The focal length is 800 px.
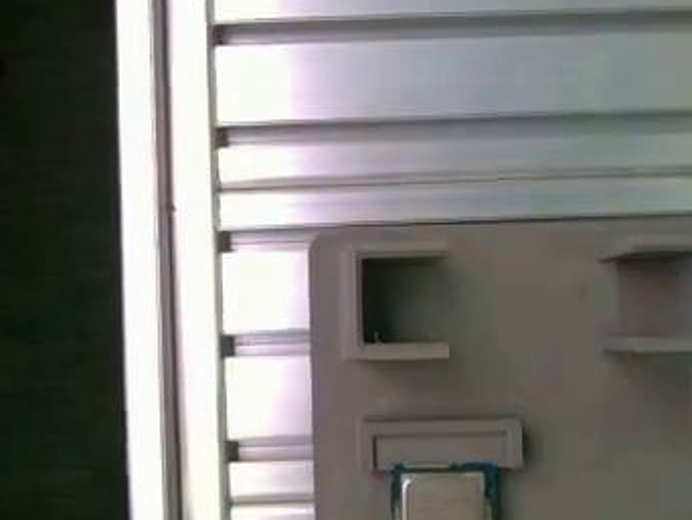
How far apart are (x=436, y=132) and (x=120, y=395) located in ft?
3.097

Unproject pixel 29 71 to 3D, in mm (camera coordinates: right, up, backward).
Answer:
(-462, 274, -1187)

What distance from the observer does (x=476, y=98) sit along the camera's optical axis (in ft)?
1.014

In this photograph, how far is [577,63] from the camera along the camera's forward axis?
30.9 cm

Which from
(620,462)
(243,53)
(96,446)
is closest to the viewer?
(620,462)

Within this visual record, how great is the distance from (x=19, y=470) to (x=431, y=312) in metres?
1.021

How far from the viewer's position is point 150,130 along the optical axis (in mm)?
310

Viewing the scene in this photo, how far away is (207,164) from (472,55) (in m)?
0.110

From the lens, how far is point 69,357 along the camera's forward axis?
1.155m

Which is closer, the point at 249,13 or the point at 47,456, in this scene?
the point at 249,13

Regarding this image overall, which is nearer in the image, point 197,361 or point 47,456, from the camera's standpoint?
point 197,361

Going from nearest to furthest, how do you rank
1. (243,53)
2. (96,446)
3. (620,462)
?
1. (620,462)
2. (243,53)
3. (96,446)

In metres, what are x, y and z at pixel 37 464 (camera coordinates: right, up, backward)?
(-0.441, -0.293, -1.143)

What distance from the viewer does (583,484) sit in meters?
0.291

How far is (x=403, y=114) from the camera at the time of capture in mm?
309

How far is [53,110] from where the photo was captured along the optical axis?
1.182 meters

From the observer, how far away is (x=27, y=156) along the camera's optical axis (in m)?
1.179

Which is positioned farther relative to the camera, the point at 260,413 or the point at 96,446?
the point at 96,446

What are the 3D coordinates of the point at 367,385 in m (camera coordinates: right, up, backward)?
(0.008, -0.047, -0.296)

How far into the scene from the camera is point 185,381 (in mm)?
305

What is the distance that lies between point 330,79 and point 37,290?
3.169 feet

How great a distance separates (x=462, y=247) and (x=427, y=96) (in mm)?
61

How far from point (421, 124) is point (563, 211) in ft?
0.209
